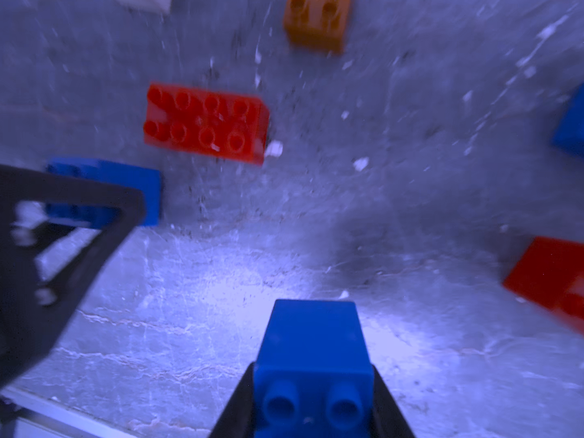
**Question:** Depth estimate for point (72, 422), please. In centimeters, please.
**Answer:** 20.3cm

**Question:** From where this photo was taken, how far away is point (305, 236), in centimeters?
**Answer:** 16.3cm

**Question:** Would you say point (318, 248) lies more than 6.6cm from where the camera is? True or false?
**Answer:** true

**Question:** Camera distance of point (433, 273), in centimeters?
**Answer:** 14.9cm

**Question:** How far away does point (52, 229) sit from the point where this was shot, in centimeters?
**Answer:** 15.7cm

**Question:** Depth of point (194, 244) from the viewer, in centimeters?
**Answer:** 17.7cm

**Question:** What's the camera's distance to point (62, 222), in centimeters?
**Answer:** 14.0cm

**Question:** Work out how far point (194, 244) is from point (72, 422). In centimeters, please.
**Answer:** 15.0cm

